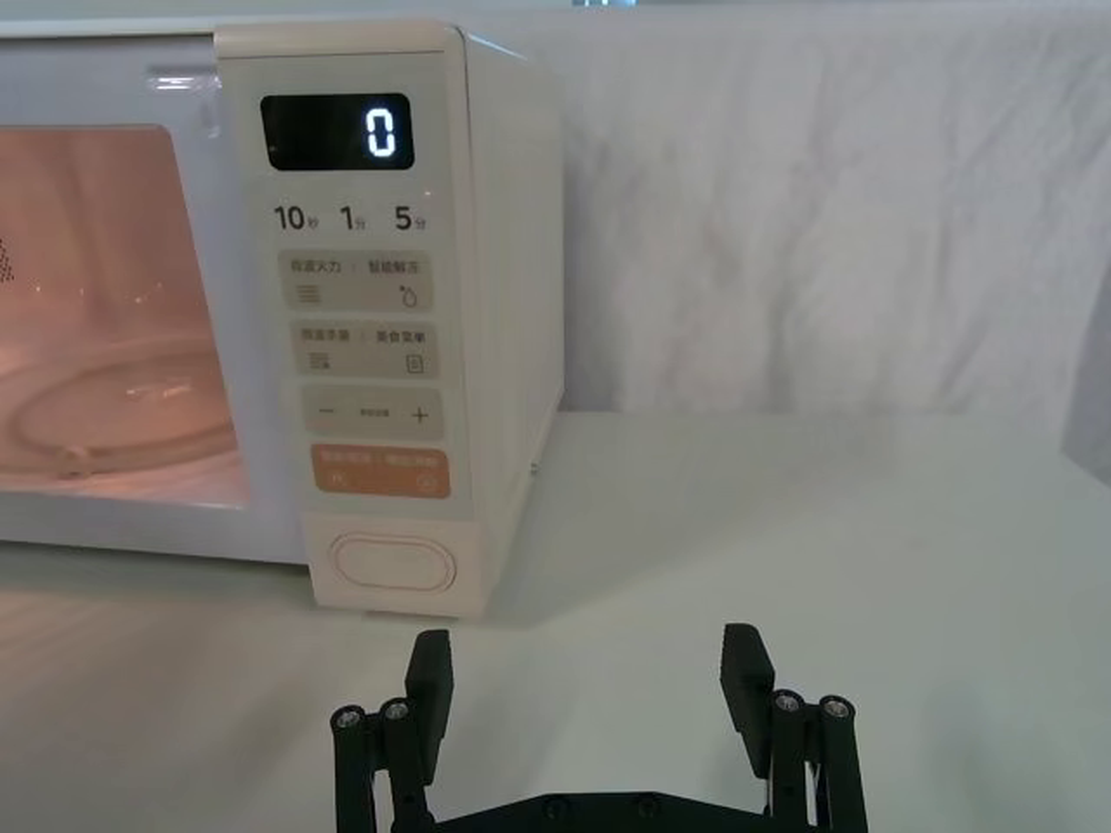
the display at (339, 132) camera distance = 229 millimetres
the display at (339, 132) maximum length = 51 millimetres
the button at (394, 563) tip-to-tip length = 55 millimetres
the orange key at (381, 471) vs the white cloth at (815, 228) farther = The white cloth
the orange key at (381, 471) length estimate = 58 millimetres
